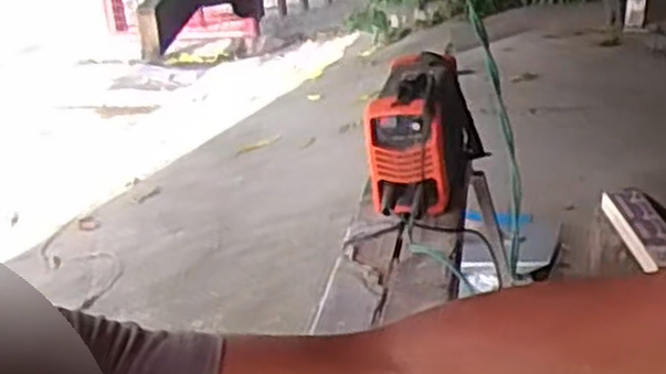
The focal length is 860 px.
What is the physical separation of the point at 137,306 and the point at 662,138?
168.5 centimetres

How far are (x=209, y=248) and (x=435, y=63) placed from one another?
4.003 feet

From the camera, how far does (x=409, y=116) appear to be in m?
1.20

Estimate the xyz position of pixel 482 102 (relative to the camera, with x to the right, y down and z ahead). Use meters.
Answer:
(0.491, -0.280, 2.811)

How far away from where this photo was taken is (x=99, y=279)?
7.826 ft

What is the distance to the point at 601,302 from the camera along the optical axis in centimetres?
43.7

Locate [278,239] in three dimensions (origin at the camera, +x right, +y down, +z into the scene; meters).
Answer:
(-0.135, 0.133, 2.166)

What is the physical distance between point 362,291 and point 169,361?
0.59m

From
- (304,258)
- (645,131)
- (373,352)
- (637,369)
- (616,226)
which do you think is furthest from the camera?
(645,131)

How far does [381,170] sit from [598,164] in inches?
57.34

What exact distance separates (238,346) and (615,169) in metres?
2.18

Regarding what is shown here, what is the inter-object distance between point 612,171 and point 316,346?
2139mm

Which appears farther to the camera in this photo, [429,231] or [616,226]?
[616,226]

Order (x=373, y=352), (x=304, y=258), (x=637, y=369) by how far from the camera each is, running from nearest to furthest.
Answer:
(x=637, y=369) → (x=373, y=352) → (x=304, y=258)

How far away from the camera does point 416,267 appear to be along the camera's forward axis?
1.08 m

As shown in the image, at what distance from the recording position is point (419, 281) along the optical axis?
1071mm

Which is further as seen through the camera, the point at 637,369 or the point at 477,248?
the point at 477,248

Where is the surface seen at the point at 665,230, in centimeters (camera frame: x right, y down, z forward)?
(65.1, 8.4, 165.2)

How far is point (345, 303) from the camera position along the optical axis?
3.447ft

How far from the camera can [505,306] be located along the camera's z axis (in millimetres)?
462

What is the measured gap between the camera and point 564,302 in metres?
0.45

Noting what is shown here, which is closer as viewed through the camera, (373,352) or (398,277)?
(373,352)

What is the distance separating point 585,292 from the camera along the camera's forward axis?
0.44 meters
